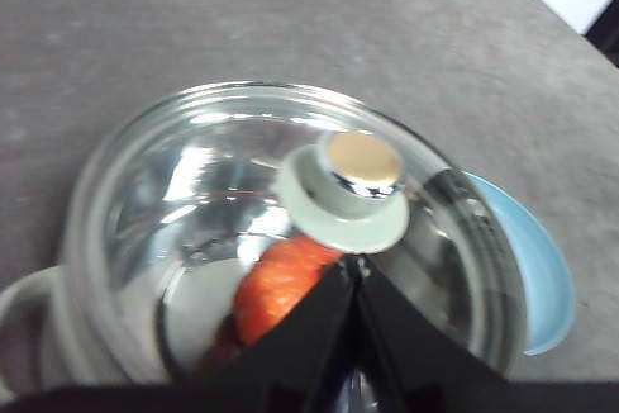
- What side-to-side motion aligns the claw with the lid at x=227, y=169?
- Left: 8.5 centimetres
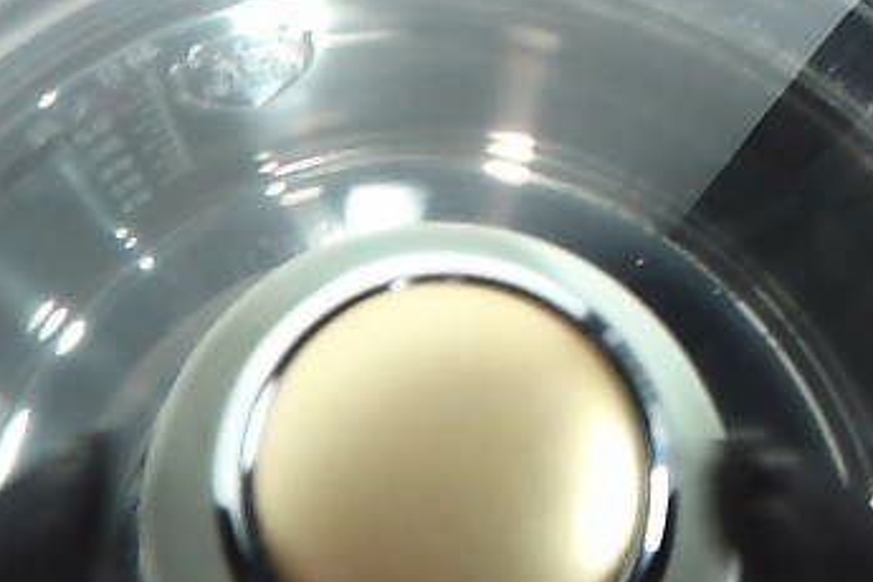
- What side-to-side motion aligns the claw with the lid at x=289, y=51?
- Left: 2.5 centimetres
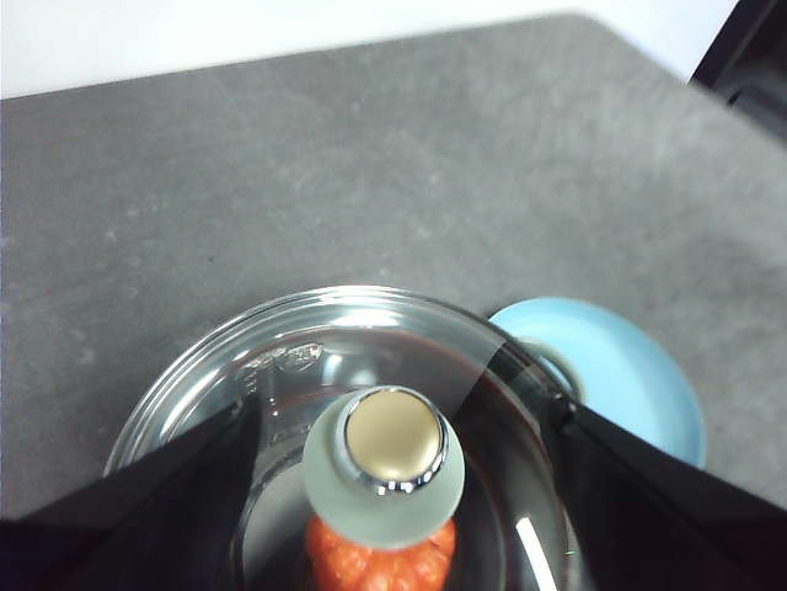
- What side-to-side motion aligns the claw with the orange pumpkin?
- Left: 2.8 centimetres
